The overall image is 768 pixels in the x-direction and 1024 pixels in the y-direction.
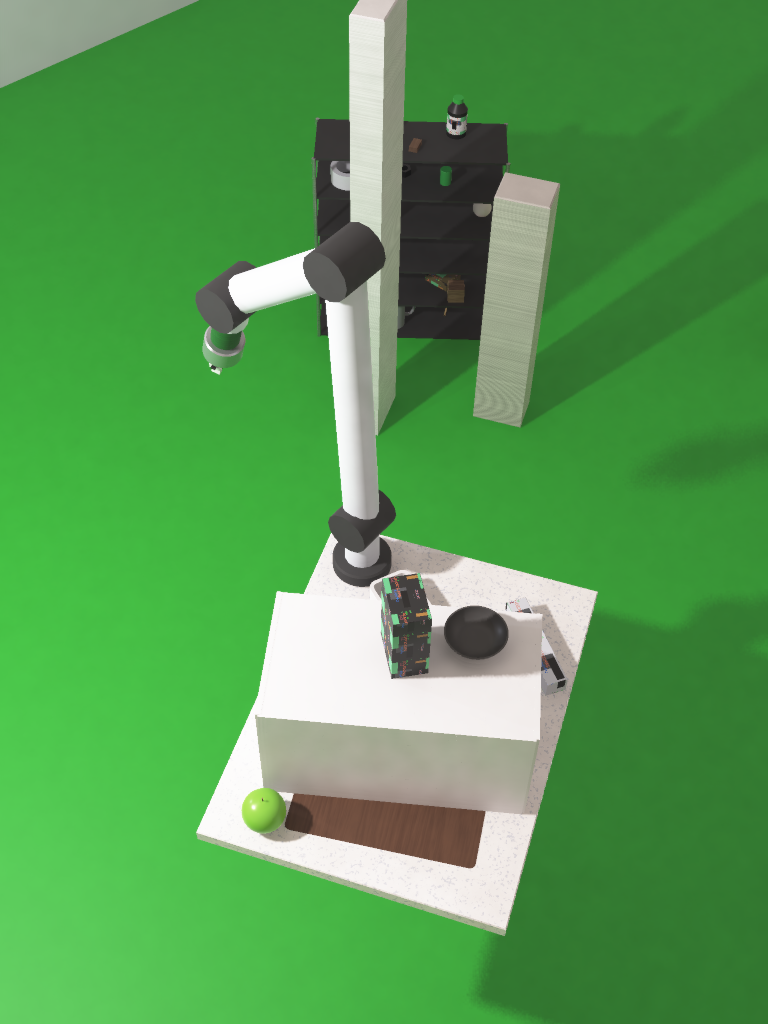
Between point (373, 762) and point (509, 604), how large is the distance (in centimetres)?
51.0

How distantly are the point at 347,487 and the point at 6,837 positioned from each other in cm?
132.1

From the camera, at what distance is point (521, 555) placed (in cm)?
369.7

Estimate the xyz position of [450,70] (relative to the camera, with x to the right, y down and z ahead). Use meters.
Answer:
(0.268, -1.782, 5.275)

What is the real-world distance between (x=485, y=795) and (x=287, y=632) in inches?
18.15

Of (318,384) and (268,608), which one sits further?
(318,384)

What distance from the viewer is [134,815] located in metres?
3.17

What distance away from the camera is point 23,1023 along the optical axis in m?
2.85

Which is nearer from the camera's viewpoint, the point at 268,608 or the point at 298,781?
the point at 298,781

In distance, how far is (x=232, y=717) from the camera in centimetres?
334.8

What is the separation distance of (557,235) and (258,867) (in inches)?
99.97

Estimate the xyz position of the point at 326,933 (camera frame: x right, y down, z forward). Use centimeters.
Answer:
(-13.2, 96.4, 299.0)

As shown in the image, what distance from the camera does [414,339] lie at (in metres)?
4.26

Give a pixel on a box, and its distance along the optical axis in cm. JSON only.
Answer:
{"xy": [405, 625], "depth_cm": 213.9}

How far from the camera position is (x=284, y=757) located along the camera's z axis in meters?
2.31

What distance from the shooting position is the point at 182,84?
518.3 centimetres

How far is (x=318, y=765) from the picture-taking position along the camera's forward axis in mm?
2317
